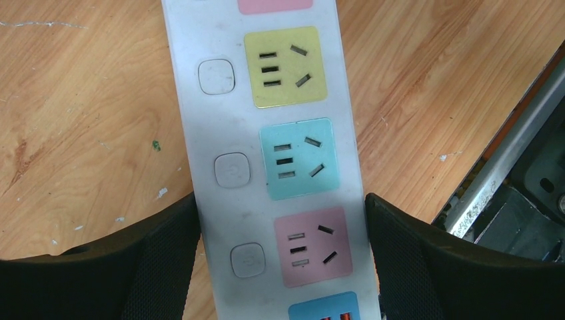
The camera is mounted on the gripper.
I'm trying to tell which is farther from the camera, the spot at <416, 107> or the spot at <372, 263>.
The spot at <416, 107>
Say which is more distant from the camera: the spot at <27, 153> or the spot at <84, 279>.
The spot at <27, 153>
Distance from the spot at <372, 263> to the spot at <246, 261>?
5.9 centimeters
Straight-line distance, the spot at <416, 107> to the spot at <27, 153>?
21.2 centimeters
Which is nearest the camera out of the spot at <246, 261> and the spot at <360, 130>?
The spot at <246, 261>
